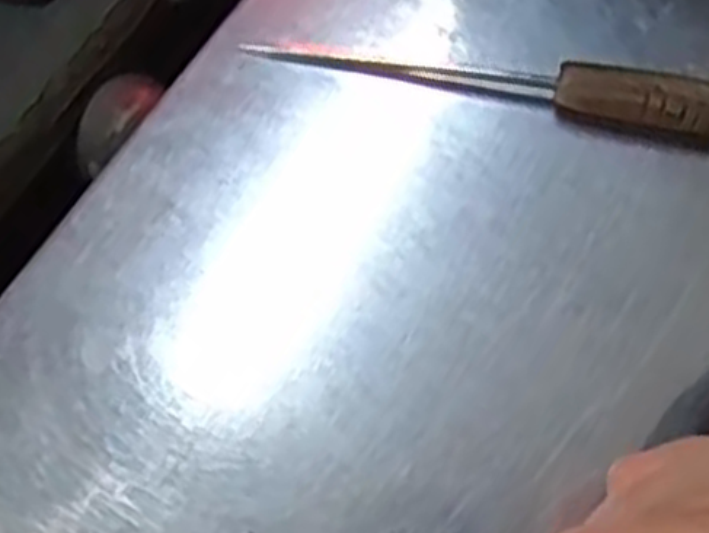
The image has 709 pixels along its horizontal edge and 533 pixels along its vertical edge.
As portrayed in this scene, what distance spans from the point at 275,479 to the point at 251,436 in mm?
15

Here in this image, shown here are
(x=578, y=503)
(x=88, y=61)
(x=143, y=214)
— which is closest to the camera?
(x=578, y=503)

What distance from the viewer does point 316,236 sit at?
34.7cm

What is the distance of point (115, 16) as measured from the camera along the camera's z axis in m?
0.40

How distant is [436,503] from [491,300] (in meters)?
0.06

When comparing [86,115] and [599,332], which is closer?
[599,332]

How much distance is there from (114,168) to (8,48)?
0.07 metres

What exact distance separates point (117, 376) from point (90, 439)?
0.064 ft

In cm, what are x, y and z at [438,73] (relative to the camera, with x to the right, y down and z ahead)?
(2.7, -6.1, 36.4)

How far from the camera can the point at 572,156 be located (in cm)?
35.5

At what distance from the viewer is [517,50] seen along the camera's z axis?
1.190 feet

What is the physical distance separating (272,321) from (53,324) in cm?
6.6

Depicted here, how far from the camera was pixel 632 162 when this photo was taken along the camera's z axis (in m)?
0.35

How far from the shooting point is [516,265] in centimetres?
34.2

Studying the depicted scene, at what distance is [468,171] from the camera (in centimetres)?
35.2

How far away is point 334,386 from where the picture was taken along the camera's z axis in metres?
0.33

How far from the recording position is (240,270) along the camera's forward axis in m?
0.35

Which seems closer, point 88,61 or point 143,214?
point 143,214

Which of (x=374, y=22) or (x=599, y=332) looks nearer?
(x=599, y=332)

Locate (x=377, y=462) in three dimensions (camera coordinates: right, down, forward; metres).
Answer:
(0.007, 0.056, 0.326)

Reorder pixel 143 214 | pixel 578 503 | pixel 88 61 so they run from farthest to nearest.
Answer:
pixel 88 61
pixel 143 214
pixel 578 503

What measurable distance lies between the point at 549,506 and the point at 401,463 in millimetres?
44

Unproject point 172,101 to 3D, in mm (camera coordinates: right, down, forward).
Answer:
(-58, -52, 368)
